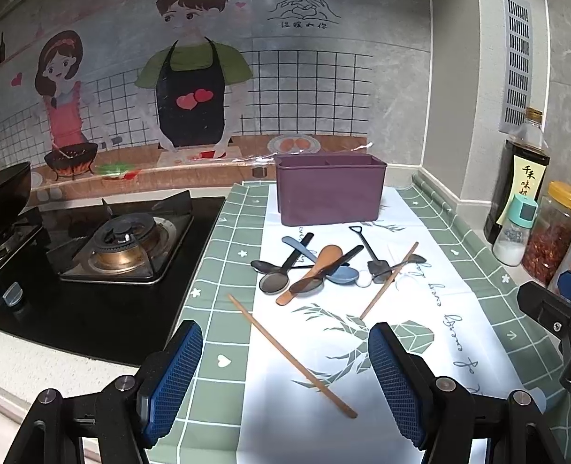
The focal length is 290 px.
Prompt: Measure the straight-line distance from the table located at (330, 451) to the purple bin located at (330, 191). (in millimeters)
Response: Somewhere around 382 millimeters.

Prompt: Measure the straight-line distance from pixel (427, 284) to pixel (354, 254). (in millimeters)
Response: Somewhere around 119 millimeters.

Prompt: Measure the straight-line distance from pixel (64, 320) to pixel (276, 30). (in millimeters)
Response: Somewhere around 644 millimeters.

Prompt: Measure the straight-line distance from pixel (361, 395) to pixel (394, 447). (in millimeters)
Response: Somewhere around 62 millimeters.

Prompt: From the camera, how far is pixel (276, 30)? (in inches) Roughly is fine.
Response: About 20 inches.

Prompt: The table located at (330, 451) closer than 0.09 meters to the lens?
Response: No.

